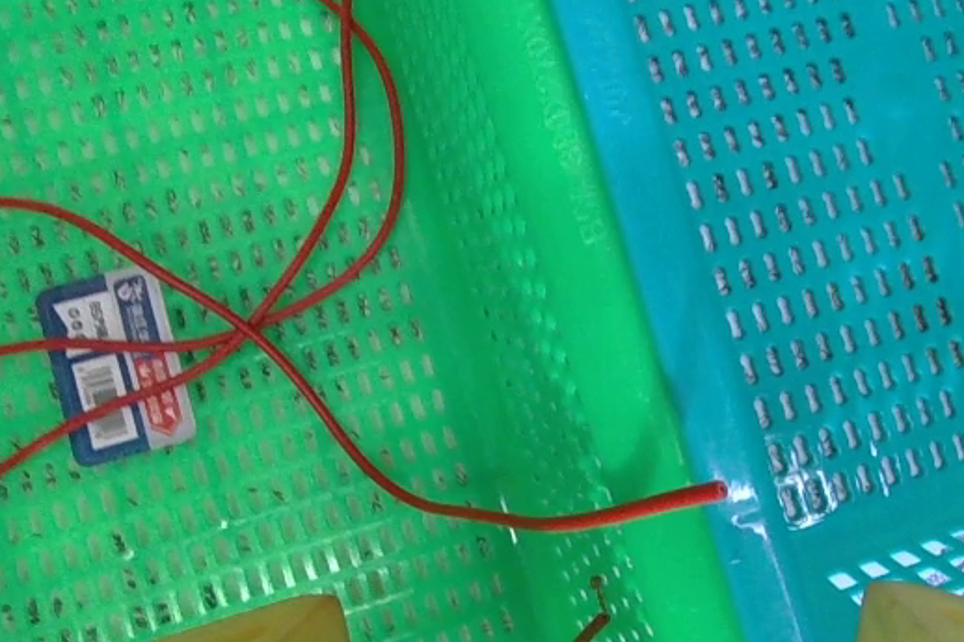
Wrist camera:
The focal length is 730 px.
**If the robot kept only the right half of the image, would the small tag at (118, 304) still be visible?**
no

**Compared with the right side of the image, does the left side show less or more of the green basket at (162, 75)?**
more

